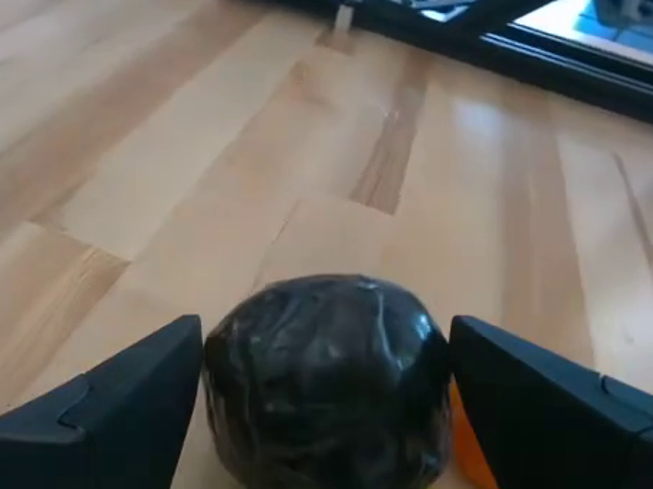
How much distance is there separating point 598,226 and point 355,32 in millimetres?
233

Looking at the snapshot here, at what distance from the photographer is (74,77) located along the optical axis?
24.1 centimetres

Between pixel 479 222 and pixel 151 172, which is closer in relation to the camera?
pixel 151 172

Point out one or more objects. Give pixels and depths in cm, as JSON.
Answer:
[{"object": "black toy fruit", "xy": [326, 379], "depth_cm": 9.0}]

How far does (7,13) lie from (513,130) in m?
0.326

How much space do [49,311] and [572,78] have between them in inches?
15.72

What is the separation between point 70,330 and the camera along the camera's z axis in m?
0.142

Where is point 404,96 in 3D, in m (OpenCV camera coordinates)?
(0.051, -0.098, 0.318)

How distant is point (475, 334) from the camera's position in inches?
3.81

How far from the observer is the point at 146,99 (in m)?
0.242

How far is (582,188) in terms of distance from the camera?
0.938 feet

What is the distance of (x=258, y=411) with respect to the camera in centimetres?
9.0

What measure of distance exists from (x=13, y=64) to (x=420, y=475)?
0.894 ft

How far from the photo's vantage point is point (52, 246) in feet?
0.533

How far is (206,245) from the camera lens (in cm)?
18.2

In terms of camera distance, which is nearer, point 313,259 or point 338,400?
point 338,400

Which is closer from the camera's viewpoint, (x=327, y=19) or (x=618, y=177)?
(x=618, y=177)

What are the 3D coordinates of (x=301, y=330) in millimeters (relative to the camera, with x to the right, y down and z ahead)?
(-5, 18, 96)
